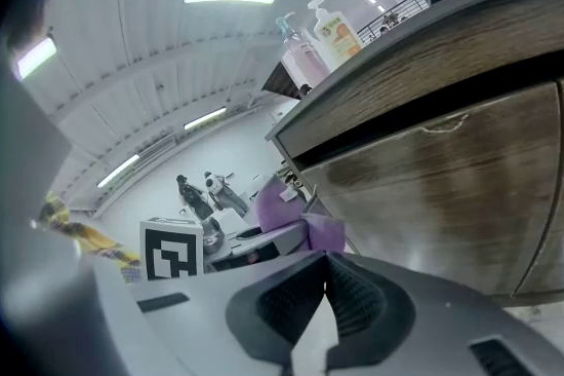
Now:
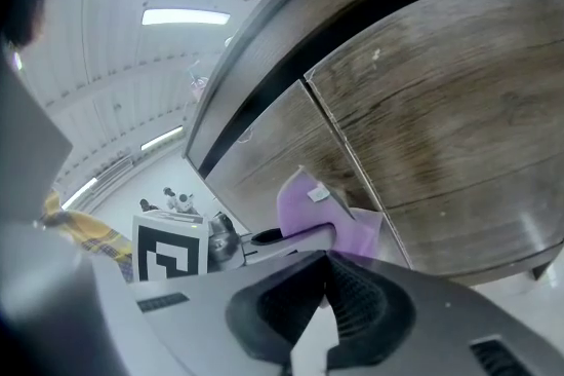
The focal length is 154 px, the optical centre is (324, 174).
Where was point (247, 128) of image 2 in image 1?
[456, 114]
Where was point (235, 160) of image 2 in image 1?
[394, 156]
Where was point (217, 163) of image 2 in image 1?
[347, 155]
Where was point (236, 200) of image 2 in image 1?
[352, 205]
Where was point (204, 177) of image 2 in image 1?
[302, 169]
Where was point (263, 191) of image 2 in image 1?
[419, 202]
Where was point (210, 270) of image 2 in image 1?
on the gripper
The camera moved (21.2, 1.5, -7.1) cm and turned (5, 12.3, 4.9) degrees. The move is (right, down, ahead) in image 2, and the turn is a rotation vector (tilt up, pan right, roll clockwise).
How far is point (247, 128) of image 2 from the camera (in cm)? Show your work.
Same point in image 1: (456, 114)
Lens distortion: too large to triangulate
Estimated depth ≈ 21.8 cm
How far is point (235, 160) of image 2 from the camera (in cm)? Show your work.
Same point in image 1: (394, 156)
Lens distortion: too large to triangulate
Estimated depth ≈ 26.8 cm
